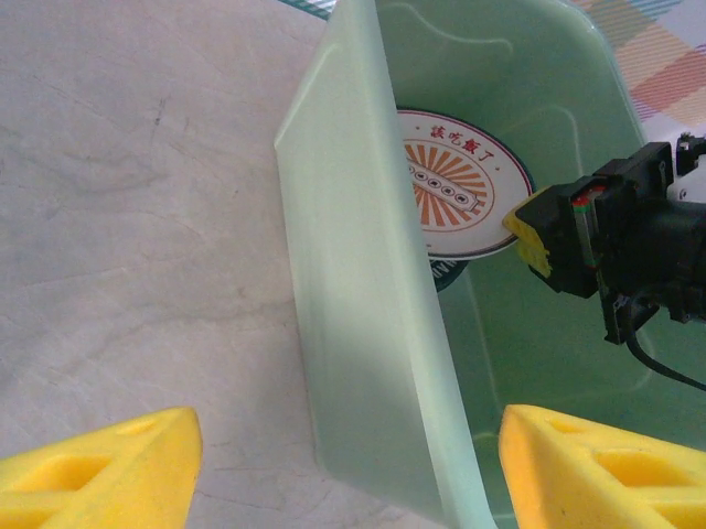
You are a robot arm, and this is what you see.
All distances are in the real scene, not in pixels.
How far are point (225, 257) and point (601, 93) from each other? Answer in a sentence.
distance from point (225, 257) to point (601, 93) is roughly 331 mm

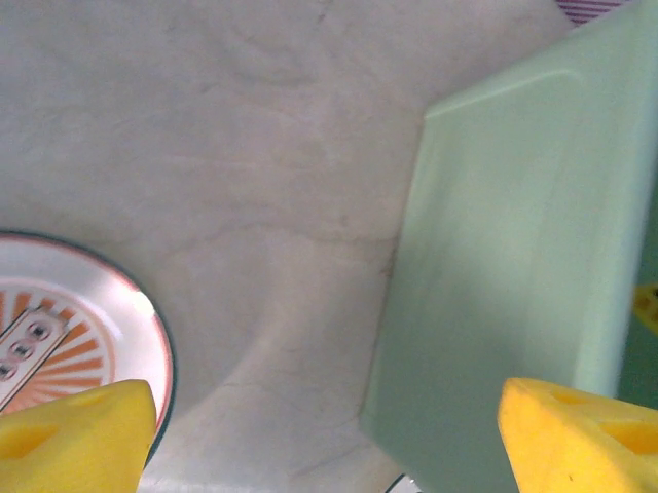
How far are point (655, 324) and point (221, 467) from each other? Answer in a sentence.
distance from point (655, 324) to point (221, 467) is roughly 303 mm

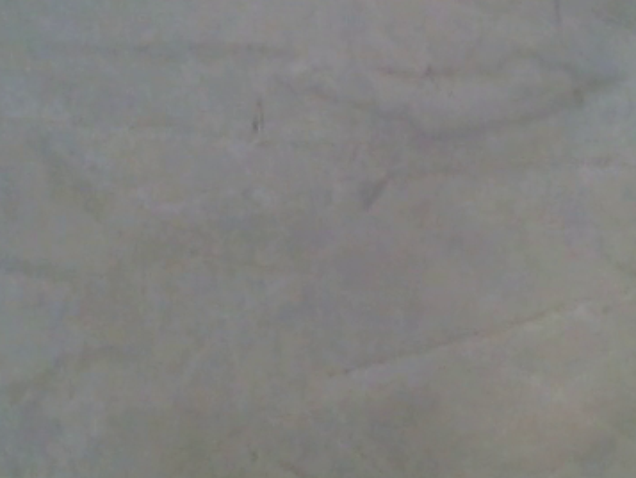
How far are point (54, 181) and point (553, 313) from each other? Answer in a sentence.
distance from point (54, 181) to point (553, 313) is roughly 131 mm

